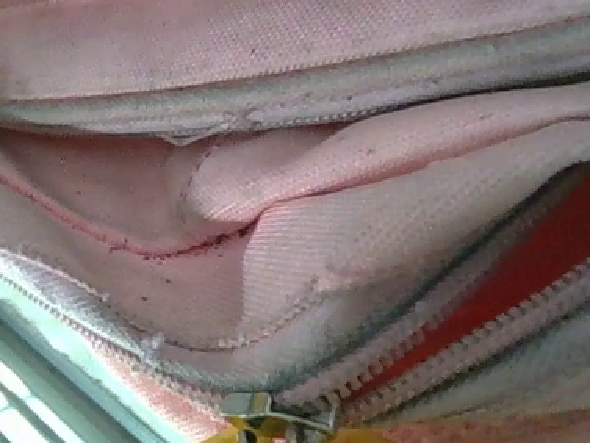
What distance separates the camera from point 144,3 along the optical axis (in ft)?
0.368

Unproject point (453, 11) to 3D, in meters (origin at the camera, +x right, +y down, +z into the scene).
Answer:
(0.022, -0.029, 0.087)

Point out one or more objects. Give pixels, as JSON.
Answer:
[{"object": "zip", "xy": [534, 271]}]

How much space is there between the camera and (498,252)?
87mm

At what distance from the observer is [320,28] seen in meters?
0.095

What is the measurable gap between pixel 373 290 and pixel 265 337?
16mm

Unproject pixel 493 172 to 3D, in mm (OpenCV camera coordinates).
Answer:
(26, -6, 81)

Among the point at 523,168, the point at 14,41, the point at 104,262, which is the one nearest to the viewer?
the point at 523,168

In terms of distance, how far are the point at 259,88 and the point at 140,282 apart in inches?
1.44

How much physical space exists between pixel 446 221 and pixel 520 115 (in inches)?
0.68

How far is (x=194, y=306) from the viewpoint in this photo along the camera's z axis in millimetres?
94

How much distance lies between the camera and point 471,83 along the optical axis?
0.090 metres

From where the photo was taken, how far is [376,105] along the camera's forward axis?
95 mm

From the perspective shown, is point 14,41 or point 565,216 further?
point 14,41

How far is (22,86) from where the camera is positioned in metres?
0.119

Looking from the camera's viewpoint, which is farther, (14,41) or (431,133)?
(14,41)

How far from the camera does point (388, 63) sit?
9.2cm

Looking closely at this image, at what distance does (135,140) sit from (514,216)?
0.072m
